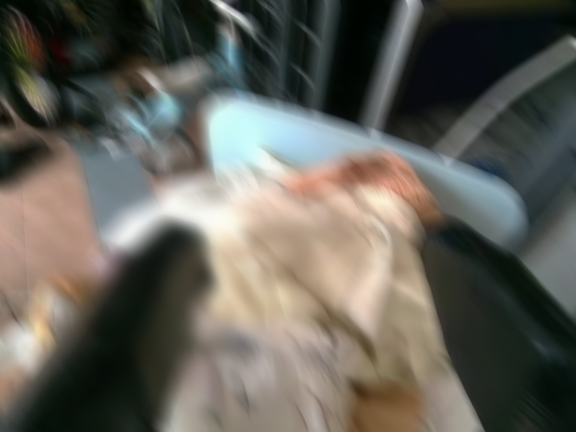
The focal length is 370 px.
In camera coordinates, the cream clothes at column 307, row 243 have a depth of 26.2 cm.
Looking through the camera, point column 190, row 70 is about 107.0 cm away.
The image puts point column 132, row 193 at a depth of 119.8 cm.
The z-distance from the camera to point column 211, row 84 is 114.3 cm.
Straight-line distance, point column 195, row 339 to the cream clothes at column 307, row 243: 9.8 cm.
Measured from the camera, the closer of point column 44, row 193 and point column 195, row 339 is point column 195, row 339.
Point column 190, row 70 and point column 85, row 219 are 55.3 cm apart.
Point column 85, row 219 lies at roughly 111.5 cm from the camera.
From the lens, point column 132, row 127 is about 123.0 cm away.
